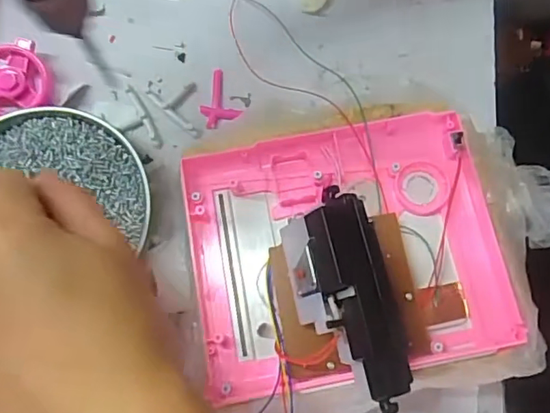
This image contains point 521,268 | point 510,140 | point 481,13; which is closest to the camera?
point 521,268

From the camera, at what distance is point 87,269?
206 millimetres

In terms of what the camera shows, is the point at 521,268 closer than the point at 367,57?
Yes

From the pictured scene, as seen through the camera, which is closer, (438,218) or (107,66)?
(438,218)

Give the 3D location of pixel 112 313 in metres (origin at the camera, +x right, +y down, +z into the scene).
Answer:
(-0.060, 0.039, 0.203)

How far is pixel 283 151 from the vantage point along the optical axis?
309 millimetres

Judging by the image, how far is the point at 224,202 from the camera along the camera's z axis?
0.31 m

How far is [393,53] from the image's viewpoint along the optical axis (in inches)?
14.40

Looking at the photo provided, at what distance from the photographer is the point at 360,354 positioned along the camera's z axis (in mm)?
251

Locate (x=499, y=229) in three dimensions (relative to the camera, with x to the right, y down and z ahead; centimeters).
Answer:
(12.5, 1.3, 29.4)

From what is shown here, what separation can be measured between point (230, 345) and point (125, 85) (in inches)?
7.46

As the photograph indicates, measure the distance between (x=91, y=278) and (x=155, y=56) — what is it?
0.21 meters

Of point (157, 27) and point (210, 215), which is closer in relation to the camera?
point (210, 215)

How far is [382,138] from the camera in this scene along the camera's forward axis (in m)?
0.31

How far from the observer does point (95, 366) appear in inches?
7.62

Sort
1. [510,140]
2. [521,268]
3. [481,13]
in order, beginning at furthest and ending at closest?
1. [481,13]
2. [510,140]
3. [521,268]

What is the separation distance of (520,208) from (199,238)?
181mm

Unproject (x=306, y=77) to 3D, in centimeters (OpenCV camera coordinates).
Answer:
(2.2, -8.9, 36.3)

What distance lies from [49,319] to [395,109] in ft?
0.69

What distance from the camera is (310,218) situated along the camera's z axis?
10.38 inches

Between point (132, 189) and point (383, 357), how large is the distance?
0.18 metres

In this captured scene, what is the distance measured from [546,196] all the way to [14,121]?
32.7 centimetres

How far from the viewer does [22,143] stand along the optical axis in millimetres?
334
